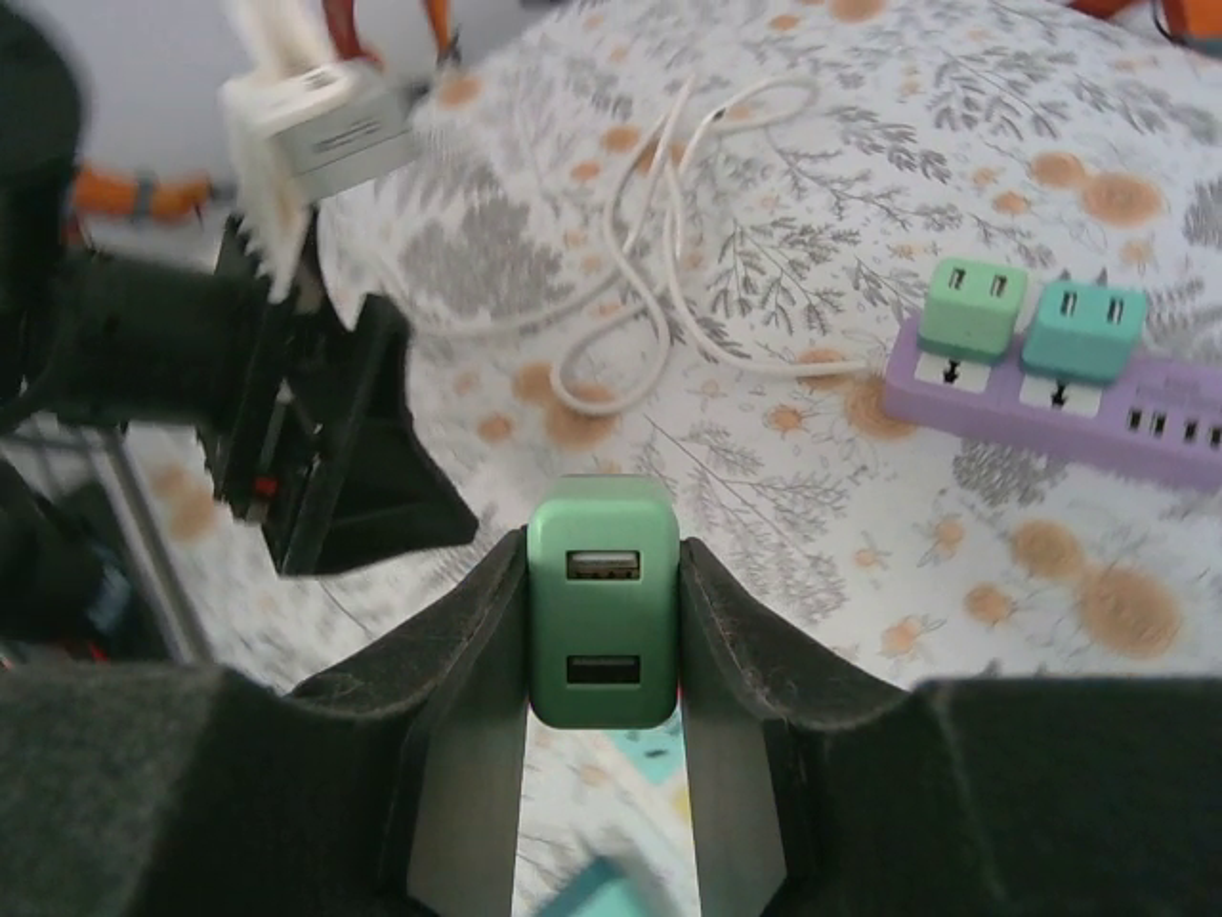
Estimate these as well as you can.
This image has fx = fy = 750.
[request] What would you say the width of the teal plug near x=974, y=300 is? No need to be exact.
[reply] 4 cm
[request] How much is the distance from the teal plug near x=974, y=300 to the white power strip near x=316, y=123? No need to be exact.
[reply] 28 cm
